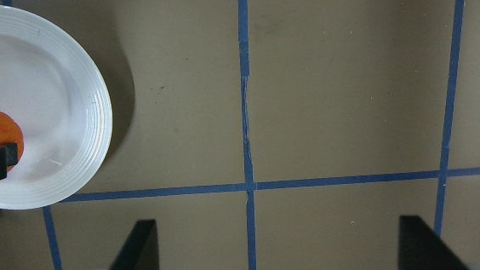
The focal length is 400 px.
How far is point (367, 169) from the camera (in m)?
0.480
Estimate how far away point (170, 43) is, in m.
0.430
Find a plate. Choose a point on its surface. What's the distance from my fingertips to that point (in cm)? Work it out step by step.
Where the fingertips would meet: pixel (275, 226), depth ≈ 16.0 cm
Plate: pixel (33, 74), depth ≈ 42.2 cm
Forward = object depth - fingertip depth = 42.2 - 16.0 = 26.2 cm
Right of the fingertips ≈ -23.8 cm
Down from the fingertips ≈ -6.7 cm
Distance = √(forward² + right² + down²) = √(26.2² + (-23.8)² + (-6.7)²) = 36.0 cm
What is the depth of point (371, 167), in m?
0.479
